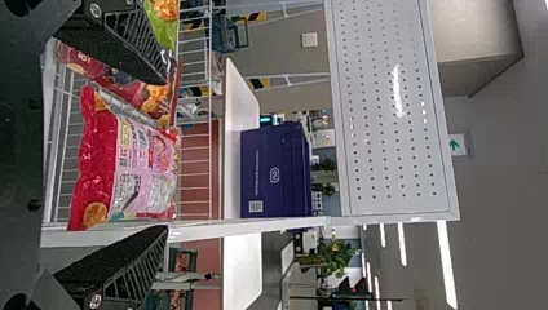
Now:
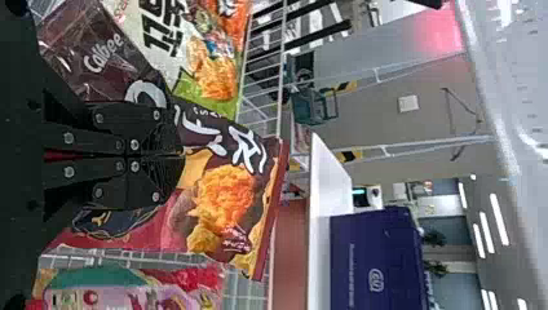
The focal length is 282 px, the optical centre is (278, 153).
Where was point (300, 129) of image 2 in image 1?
[213, 57]
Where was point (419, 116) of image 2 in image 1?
[317, 52]
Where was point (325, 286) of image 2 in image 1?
[236, 182]
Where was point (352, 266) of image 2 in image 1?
[257, 167]
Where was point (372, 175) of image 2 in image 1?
[277, 103]
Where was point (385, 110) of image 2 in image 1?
[291, 44]
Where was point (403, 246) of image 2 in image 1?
[295, 149]
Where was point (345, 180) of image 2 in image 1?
[254, 103]
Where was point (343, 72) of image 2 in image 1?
[254, 2]
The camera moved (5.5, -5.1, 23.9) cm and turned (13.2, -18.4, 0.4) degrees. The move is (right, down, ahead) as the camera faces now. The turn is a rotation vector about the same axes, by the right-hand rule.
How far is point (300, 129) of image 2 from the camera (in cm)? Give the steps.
In image 1: (213, 57)
Lens distortion: small
Corrected for the turn = (213, 57) rotated by (-13.2, 18.4, -0.4) degrees = (306, 127)
Disparity in x = 306 - 300 = 6 px, too small to triangulate
Depth by eye ≈ 191.7 cm
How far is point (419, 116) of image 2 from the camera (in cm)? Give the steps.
In image 1: (317, 52)
Lens distortion: small
Corrected for the turn = (317, 52) rotated by (-13.2, 18.4, -0.4) degrees = (412, 114)
Disparity in x = 412 - 419 = -7 px, too small to triangulate
Depth by eye ≈ 201.3 cm
